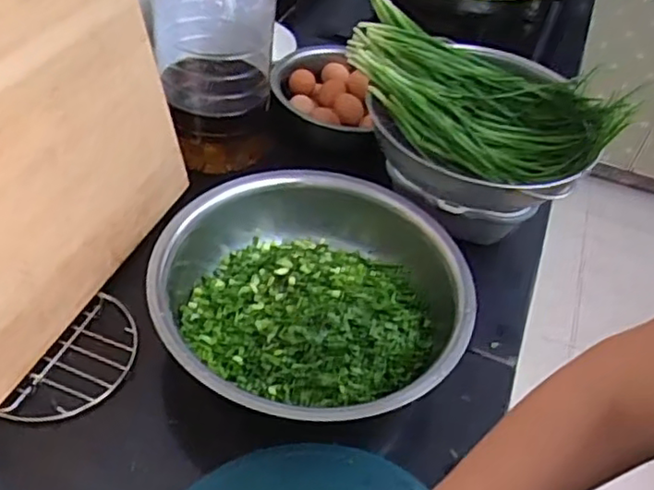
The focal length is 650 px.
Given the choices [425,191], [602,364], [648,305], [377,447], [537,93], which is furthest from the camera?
[648,305]

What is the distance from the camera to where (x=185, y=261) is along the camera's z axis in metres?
0.838

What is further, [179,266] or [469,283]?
[179,266]

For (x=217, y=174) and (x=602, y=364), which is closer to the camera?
(x=602, y=364)

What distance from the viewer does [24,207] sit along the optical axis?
0.641 metres

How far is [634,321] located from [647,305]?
7.2 centimetres

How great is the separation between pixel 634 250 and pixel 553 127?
4.739ft

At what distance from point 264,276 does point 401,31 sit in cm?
39.0

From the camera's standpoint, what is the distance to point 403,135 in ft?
2.818

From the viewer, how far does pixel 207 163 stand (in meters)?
0.952

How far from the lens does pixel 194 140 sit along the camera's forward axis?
0.922m

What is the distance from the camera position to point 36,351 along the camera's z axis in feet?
2.256

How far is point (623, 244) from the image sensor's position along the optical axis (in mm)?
2144

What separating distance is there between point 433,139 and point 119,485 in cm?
56.6

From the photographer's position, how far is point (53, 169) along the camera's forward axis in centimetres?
66.9

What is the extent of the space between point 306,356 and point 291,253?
136 millimetres

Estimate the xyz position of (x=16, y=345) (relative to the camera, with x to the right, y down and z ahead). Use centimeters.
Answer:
(-31.7, 10.3, 66.7)

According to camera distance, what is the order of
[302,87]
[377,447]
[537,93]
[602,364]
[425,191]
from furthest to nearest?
[302,87] > [537,93] > [425,191] > [377,447] > [602,364]

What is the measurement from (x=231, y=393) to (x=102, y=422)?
6.62 inches

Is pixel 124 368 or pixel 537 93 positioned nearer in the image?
pixel 124 368

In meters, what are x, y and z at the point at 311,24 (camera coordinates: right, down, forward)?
(-0.031, -0.445, 1.314)

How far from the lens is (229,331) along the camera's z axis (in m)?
0.702

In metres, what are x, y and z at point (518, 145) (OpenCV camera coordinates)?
(0.263, -0.137, 0.891)
